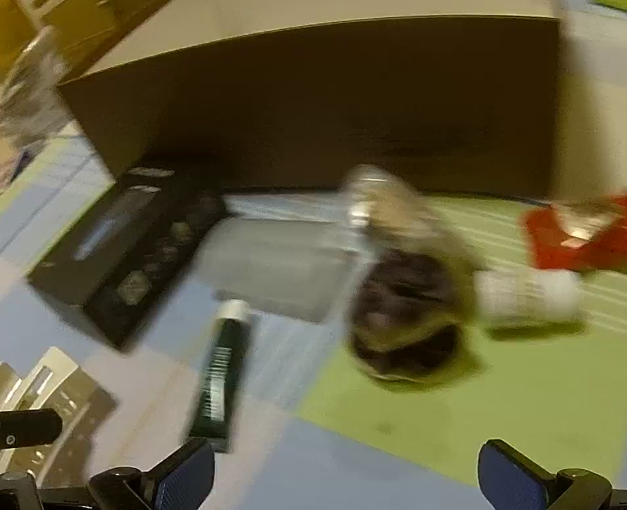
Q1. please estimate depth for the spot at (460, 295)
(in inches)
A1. 8.7 inches

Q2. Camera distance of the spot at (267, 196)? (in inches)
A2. 13.7 inches

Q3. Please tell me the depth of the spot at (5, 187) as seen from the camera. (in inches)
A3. 25.7 inches

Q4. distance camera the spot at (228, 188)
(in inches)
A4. 14.1 inches

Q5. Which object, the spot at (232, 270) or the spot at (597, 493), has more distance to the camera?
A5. the spot at (232, 270)

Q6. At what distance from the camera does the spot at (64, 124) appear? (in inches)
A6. 45.5 inches

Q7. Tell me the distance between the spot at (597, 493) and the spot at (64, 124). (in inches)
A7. 53.4 inches

